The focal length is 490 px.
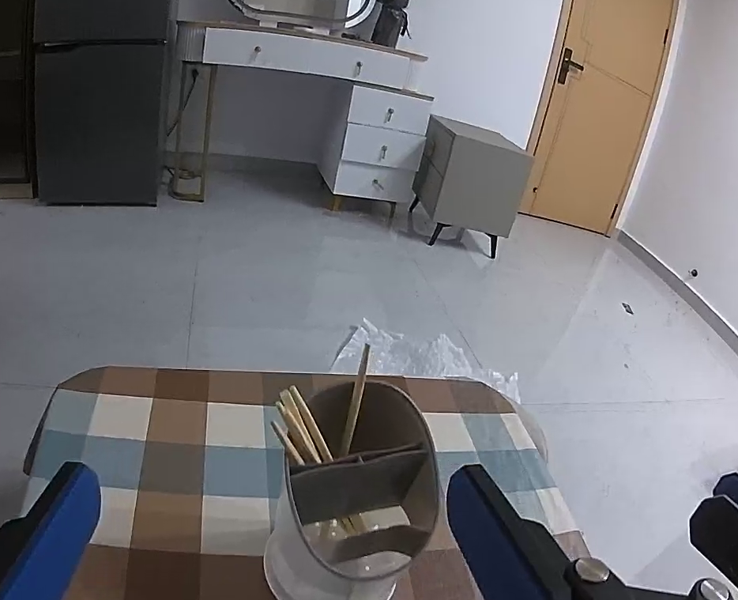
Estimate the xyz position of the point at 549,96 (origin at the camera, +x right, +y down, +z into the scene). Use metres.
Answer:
(1.052, -1.133, 2.444)

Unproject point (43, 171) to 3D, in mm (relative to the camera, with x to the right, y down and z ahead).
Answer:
(-1170, -512, 1471)

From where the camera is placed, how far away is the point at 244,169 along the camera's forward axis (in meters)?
2.237

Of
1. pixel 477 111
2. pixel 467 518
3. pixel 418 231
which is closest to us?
pixel 467 518

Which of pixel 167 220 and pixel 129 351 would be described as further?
pixel 167 220

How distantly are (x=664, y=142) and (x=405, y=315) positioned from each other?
2466mm

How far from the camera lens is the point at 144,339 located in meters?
1.080

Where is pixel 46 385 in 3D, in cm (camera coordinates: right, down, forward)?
(-67.9, 17.4, 85.9)

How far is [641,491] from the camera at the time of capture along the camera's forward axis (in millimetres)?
1070

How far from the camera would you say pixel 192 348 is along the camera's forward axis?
1.102m

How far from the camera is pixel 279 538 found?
1.028 feet

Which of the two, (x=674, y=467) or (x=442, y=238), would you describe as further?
(x=442, y=238)

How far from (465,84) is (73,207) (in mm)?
1905

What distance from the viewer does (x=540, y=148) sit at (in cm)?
261.2

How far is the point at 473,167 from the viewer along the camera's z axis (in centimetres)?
181.8

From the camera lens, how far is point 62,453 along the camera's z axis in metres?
0.391

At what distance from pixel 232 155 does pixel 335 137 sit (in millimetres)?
565

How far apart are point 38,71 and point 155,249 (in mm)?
798

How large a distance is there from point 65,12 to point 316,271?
4.115 feet

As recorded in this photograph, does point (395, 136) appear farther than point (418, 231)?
No

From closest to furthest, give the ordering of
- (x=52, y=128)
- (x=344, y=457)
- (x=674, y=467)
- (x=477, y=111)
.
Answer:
(x=344, y=457)
(x=674, y=467)
(x=52, y=128)
(x=477, y=111)

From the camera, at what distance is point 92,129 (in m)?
1.461

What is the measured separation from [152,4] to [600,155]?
102.08 inches
